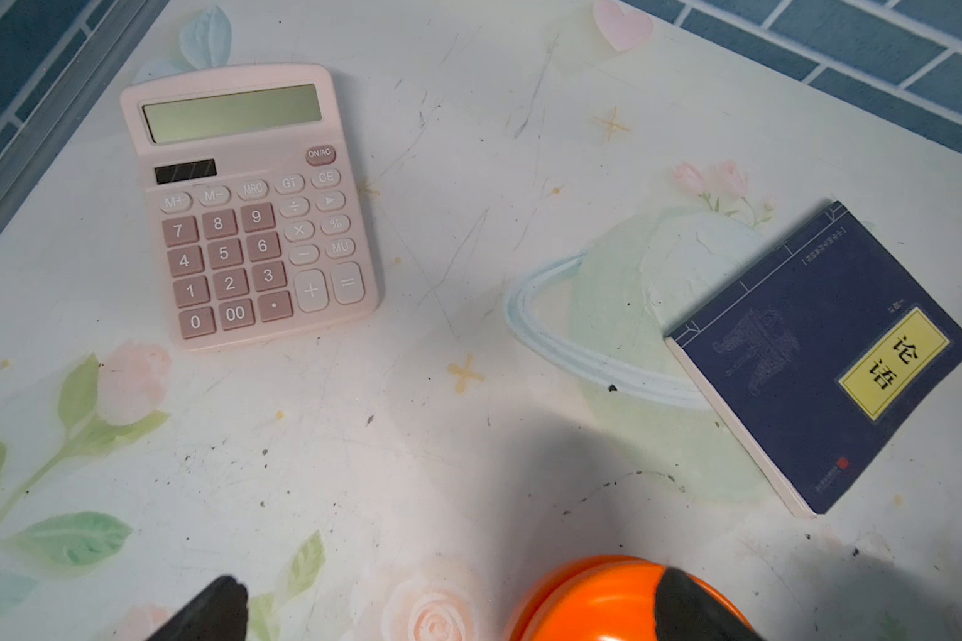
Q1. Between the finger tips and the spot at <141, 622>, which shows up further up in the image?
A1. the finger tips

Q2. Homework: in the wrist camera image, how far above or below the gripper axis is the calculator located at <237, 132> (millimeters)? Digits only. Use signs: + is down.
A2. -73

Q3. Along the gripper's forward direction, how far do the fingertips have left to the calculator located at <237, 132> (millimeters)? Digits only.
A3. 210

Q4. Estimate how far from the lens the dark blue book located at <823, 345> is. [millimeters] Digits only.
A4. 283

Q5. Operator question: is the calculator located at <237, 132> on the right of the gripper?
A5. no

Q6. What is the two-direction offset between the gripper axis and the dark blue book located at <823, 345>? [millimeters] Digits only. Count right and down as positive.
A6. [+250, +48]

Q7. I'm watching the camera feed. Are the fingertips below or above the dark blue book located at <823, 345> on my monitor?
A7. below

